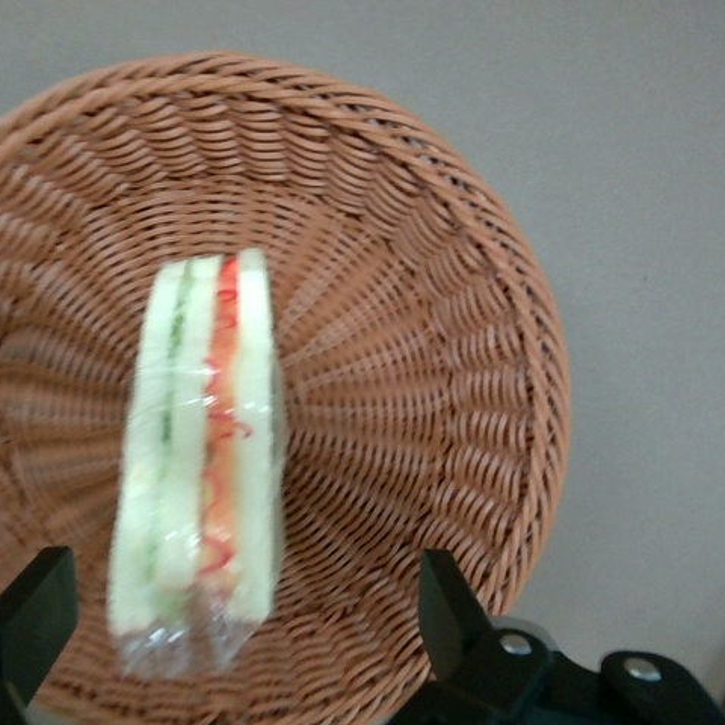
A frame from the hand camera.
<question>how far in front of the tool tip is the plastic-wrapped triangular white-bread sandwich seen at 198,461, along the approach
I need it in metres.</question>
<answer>0.031 metres.</answer>
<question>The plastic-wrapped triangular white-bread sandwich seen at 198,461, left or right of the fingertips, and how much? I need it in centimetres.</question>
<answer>1.9 centimetres to the left.</answer>
